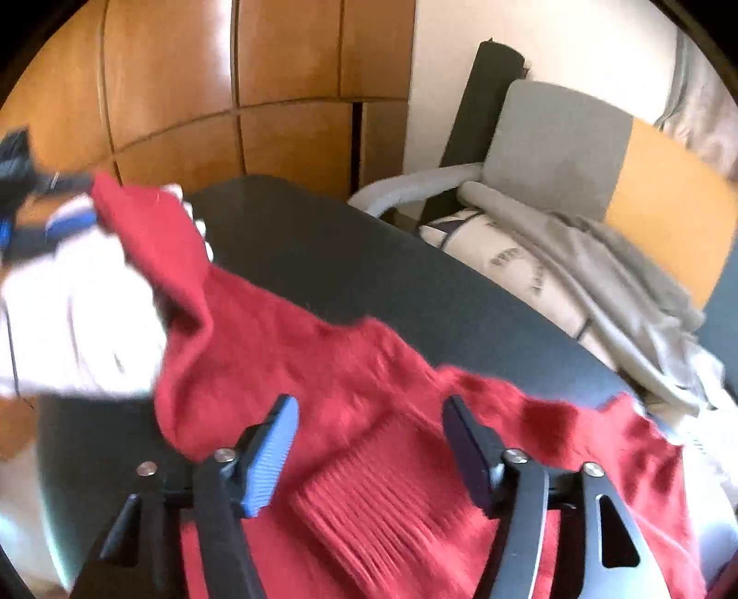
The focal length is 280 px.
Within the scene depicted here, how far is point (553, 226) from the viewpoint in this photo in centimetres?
48.0

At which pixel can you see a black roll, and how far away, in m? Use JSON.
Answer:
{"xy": [479, 101], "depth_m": 0.632}

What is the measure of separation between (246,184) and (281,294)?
15.45 inches

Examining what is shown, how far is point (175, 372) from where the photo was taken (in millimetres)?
178

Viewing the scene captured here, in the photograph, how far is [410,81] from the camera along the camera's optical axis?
0.869m

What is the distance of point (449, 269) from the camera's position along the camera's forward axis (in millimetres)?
303

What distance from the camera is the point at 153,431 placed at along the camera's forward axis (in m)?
0.161

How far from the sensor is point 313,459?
15.4cm

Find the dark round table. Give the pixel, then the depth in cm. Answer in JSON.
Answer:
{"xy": [350, 257], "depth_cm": 31.4}

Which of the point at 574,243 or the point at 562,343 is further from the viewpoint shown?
the point at 574,243

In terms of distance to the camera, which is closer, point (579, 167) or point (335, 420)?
point (335, 420)

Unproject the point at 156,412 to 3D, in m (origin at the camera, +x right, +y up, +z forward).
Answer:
(-0.151, -0.065, 0.155)

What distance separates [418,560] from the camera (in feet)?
0.329

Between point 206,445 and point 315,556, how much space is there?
0.324 feet

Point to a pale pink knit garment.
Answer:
(69, 322)

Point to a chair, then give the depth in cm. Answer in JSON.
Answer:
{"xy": [562, 147], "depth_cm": 49.6}

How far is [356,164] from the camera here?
949 millimetres

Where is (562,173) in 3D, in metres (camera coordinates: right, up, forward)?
(0.494, 0.375, 0.524)

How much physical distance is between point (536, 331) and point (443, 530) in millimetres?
204

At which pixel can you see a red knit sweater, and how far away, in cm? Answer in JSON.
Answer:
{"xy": [369, 368], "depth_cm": 19.9}

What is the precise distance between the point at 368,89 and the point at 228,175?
596 millimetres
